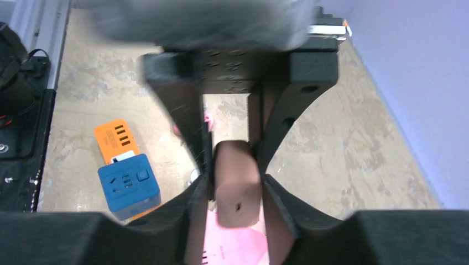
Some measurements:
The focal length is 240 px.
Query: Is 32 centimetres more than the distance from the fingertips to the blue cube socket at (129,183)?
Result: Yes.
